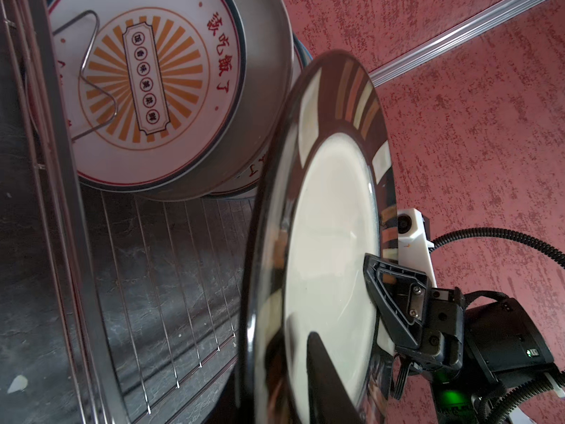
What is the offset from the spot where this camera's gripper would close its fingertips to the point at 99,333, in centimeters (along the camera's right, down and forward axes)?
(-8.5, 0.2, 1.7)

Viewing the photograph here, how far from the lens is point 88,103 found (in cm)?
19.6

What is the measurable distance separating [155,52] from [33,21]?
0.08 metres

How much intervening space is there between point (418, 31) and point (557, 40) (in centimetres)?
30.8

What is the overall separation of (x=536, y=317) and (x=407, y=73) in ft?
2.16

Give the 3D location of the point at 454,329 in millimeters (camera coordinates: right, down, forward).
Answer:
(142, 90, 196)

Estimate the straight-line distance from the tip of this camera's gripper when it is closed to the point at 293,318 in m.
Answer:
0.01

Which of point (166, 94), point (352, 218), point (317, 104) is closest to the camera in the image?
point (317, 104)

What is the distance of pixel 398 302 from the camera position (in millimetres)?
214

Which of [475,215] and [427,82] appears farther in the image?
[427,82]

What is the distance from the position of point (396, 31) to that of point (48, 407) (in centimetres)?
83.0

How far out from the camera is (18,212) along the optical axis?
0.585 ft

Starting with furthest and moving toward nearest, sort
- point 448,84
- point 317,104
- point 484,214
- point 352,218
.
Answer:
1. point 448,84
2. point 484,214
3. point 352,218
4. point 317,104

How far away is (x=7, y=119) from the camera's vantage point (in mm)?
187

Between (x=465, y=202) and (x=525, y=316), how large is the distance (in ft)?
1.54

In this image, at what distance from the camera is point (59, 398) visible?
17.2cm

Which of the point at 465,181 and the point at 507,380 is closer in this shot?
the point at 507,380

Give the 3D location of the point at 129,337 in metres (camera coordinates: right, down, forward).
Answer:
(-0.141, 0.108, 0.221)

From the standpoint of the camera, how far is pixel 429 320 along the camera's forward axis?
20.7cm

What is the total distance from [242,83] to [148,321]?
0.23 meters

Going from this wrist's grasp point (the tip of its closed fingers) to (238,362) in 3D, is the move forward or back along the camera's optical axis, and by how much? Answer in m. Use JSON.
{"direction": "back", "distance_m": 0.036}

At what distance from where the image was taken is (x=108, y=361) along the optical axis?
0.11 meters

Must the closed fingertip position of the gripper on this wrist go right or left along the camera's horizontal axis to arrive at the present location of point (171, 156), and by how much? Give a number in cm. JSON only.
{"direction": "left", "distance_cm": 8.5}

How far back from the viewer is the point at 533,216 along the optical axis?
0.55m

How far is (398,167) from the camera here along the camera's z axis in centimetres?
68.7

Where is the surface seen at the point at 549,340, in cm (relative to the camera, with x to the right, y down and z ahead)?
(58.4, 26.2, 51.8)

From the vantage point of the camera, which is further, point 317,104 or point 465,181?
point 465,181
